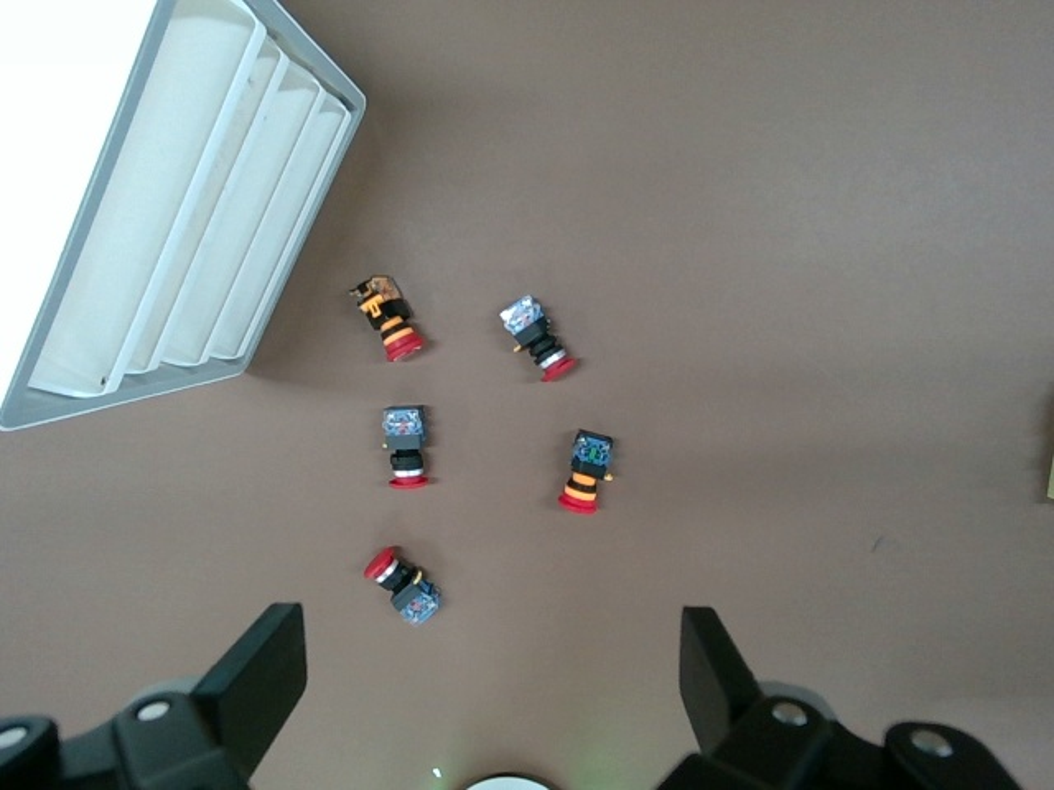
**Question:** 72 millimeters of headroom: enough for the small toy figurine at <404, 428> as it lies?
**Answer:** yep

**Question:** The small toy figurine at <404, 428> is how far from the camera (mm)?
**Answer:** 605 millimeters

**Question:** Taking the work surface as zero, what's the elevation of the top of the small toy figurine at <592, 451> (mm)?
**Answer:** 31 millimeters

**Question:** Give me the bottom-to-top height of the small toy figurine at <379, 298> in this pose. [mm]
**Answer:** 36 millimeters

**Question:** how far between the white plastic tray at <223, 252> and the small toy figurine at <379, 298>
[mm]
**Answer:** 136 millimeters

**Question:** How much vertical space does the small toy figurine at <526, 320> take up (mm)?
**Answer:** 28 millimeters

